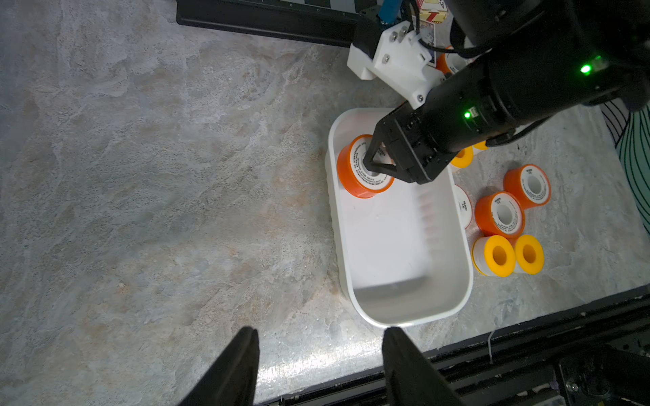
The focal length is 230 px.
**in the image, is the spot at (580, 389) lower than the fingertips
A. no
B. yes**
B.

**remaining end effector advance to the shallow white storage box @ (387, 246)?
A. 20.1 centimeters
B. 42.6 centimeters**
A.

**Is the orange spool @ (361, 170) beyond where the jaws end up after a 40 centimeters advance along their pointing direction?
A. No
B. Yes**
A.

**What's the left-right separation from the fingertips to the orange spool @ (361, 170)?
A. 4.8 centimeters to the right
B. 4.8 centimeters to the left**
A.

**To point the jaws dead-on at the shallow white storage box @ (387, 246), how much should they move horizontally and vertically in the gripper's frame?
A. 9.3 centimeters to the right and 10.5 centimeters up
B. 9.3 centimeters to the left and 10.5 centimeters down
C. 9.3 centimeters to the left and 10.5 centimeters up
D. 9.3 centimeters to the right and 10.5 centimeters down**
D.

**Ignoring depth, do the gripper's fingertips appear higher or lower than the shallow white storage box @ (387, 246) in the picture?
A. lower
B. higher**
A.

